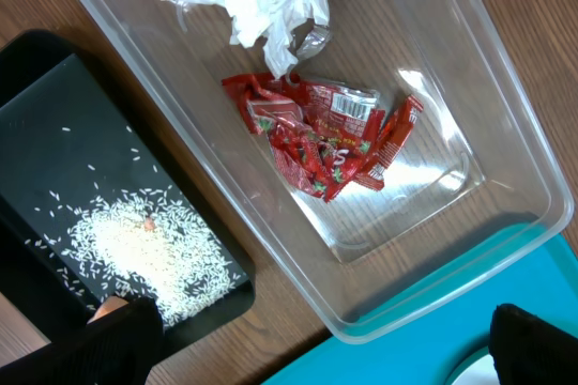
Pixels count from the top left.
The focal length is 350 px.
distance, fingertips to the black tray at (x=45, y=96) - 32.9 centimetres
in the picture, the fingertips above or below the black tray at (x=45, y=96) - below
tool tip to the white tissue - 21.4 centimetres
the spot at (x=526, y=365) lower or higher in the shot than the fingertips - lower
